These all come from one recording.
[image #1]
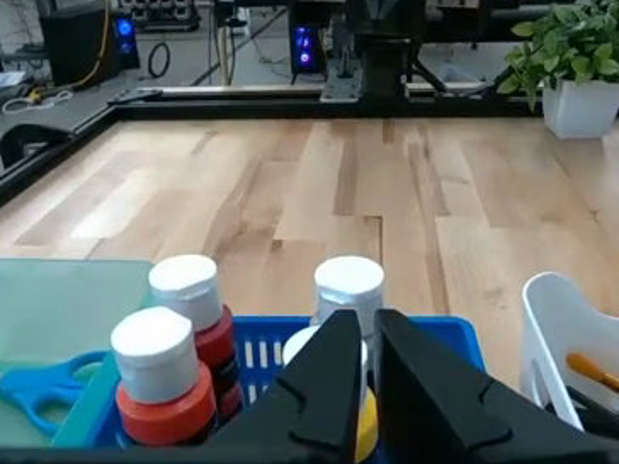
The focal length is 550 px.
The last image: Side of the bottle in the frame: left.
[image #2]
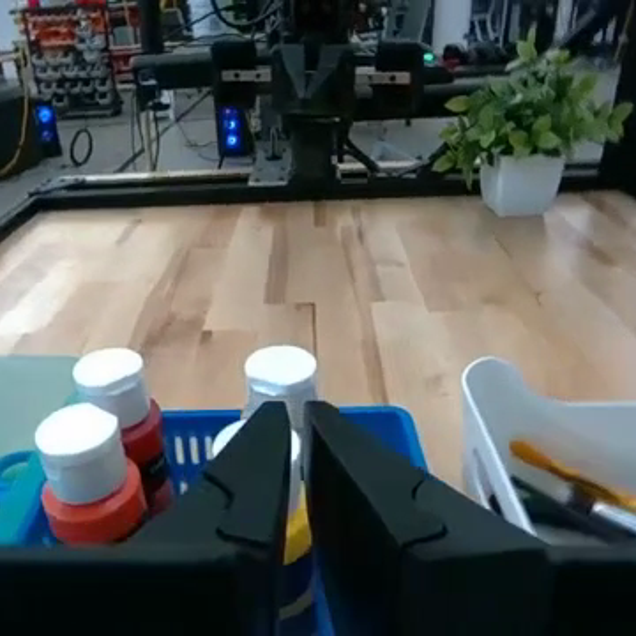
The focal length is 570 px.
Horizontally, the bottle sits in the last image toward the left.
